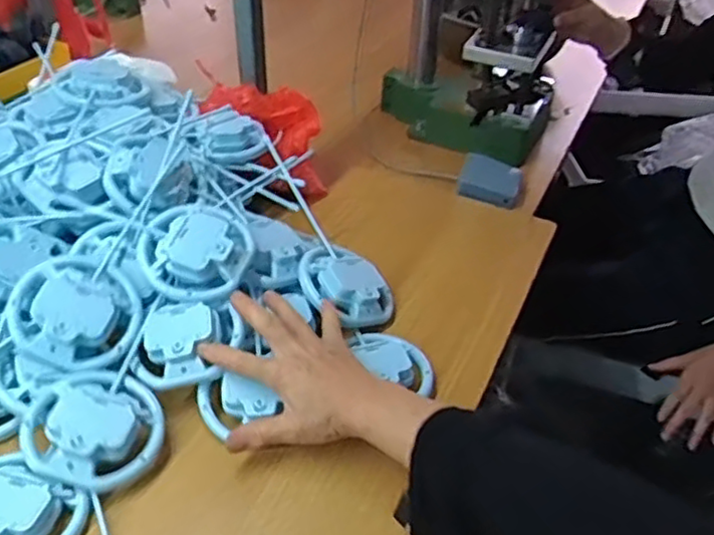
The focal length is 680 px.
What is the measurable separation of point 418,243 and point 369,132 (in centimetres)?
33.0

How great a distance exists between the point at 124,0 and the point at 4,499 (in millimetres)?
1199

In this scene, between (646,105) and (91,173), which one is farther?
(646,105)

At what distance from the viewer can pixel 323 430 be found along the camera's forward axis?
0.531 metres

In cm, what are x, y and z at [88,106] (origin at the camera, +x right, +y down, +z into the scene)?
(-29.6, -17.6, 77.8)

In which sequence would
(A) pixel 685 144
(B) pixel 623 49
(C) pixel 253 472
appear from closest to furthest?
(C) pixel 253 472, (B) pixel 623 49, (A) pixel 685 144

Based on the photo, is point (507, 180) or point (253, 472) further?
point (507, 180)

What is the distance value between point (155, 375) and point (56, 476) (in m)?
0.114

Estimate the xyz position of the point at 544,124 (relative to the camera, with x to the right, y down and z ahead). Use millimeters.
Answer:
(314, -236, 1149)

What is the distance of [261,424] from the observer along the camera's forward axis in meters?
0.542

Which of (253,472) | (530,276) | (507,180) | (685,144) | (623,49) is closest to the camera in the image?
(253,472)

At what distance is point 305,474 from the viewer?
55.2cm

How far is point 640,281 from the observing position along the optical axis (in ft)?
4.063

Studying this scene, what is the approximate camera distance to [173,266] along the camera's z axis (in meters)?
0.617

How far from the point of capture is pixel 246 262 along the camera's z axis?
0.647 m

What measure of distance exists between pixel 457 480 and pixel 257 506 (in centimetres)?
17.0

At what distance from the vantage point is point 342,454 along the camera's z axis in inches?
22.42

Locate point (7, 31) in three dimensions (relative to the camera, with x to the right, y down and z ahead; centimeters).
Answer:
(-45.9, -30.9, 93.7)

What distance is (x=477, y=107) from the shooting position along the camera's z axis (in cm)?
100.3

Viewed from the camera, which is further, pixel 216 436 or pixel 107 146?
pixel 107 146

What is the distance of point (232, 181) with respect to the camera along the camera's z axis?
0.784m

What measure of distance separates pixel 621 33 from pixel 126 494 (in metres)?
0.970

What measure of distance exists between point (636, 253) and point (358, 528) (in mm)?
895
